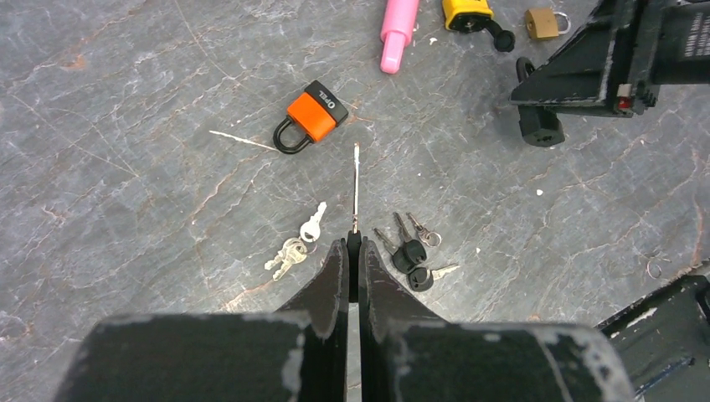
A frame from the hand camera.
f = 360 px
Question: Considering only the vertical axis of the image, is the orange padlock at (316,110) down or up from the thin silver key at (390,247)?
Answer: up

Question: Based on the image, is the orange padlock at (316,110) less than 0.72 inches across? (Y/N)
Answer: N

